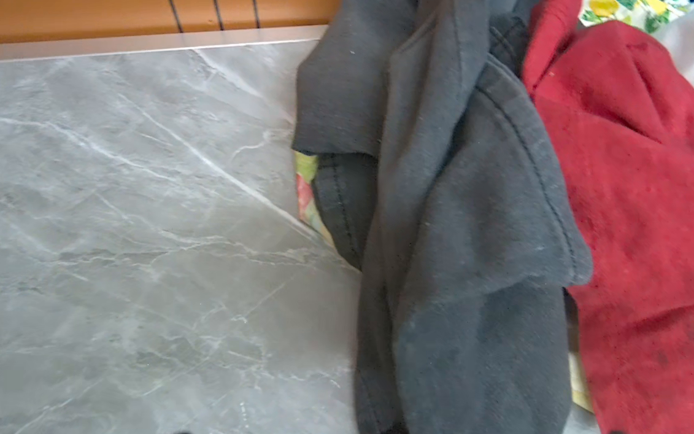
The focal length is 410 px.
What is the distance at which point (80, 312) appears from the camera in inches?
11.16

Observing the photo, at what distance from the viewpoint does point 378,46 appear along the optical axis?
306 mm

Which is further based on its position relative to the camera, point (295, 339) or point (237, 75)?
point (237, 75)

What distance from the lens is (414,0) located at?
1.077 feet

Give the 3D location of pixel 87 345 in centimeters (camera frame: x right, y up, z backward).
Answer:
(-15.3, -7.3, -27.4)

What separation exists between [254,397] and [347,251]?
0.325 ft

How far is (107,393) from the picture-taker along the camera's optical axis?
0.857ft

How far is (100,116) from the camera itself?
0.356m

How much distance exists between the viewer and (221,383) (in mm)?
263

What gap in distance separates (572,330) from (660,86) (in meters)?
0.141

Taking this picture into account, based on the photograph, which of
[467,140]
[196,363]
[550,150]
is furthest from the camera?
[196,363]

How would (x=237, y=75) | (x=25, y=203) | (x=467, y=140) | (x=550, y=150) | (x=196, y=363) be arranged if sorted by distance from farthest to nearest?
(x=237, y=75), (x=25, y=203), (x=196, y=363), (x=467, y=140), (x=550, y=150)

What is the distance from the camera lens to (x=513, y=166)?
0.177 m

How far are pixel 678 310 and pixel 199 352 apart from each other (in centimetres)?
27.3

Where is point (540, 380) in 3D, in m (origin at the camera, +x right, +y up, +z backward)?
(0.103, -0.081, -0.206)

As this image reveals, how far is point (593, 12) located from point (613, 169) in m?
0.228

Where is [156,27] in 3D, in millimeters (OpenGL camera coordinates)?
(-177, 169, -429)

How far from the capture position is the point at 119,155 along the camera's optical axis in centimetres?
34.0

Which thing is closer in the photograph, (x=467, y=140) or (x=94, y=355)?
(x=467, y=140)

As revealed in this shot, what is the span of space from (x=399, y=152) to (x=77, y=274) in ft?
0.738

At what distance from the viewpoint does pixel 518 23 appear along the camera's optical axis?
24.7cm

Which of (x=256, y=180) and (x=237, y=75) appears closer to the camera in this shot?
(x=256, y=180)

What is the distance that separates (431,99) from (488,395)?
14.3 cm
